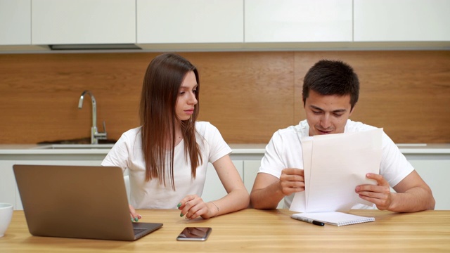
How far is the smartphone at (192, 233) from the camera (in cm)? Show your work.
Opposite edges: (179, 234), (210, 234)
Physical size across the view ≈ 7.5 cm
Size in pixels = 210 - 179 = 31 px
Focal length ≈ 480 px
Depth = focal length × physical size / size in pixels = 480 × 7.5 / 31 = 116.1 cm
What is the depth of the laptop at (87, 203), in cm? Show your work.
Opposite edges: (26, 221), (162, 224)
Physical size across the view ≈ 32.3 cm
Size in pixels = √((162 - 26)² + (224 - 221)²) = 136 px
Depth = focal length × physical size / size in pixels = 480 × 32.3 / 136 = 114.0 cm
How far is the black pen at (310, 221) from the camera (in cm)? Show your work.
Opposite edges: (293, 217), (324, 225)
Physical size across the view ≈ 9.0 cm
Size in pixels = √((324 - 293)² + (225 - 217)²) = 32 px
Depth = focal length × physical size / size in pixels = 480 × 9.0 / 32 = 135.0 cm
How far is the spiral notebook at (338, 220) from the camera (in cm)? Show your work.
Opposite edges: (292, 217), (374, 217)
Physical size across the view ≈ 23.5 cm
Size in pixels = 374 - 292 = 82 px
Depth = focal length × physical size / size in pixels = 480 × 23.5 / 82 = 137.6 cm
